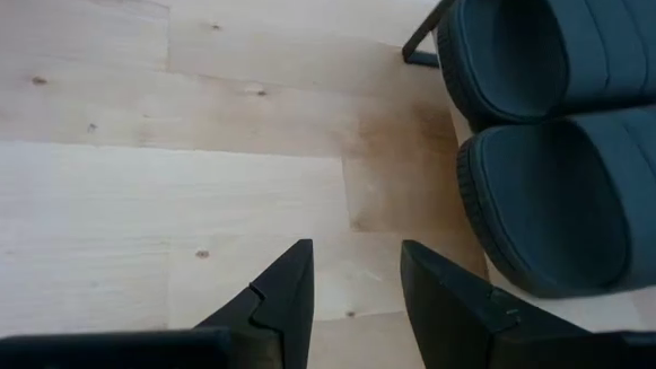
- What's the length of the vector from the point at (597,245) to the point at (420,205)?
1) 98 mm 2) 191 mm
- 1) 98 mm
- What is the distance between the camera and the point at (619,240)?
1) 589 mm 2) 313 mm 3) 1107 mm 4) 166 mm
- 4) 166 mm
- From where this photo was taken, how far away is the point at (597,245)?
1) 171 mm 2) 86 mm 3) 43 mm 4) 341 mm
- 1) 171 mm
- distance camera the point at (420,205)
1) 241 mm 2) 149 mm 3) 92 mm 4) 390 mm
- 1) 241 mm
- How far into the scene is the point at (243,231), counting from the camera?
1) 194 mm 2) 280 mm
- 1) 194 mm
